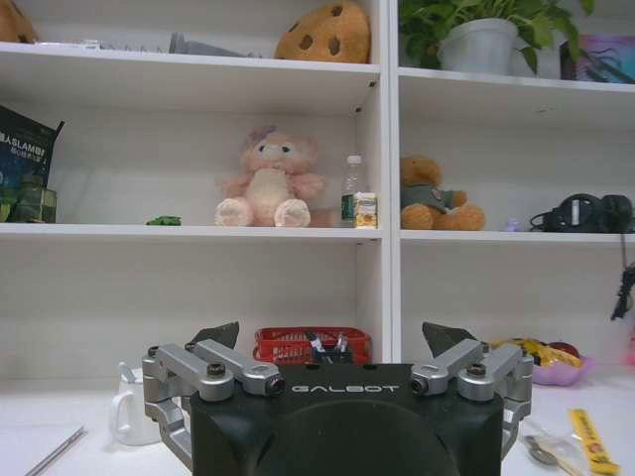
[request] how far is the surface at x=402, y=203 from the surface at x=179, y=333 in real life
Reply in plain English.
[reply] Around 24.8 in.
[request] The surface at x=487, y=253 — depth? Reply in plain English.
[reply] The surface at x=487, y=253 sits about 41.5 in away.
[request] Distance from camera to the surface at x=179, y=333: does it exceed 55 in? Yes or no?
[reply] no
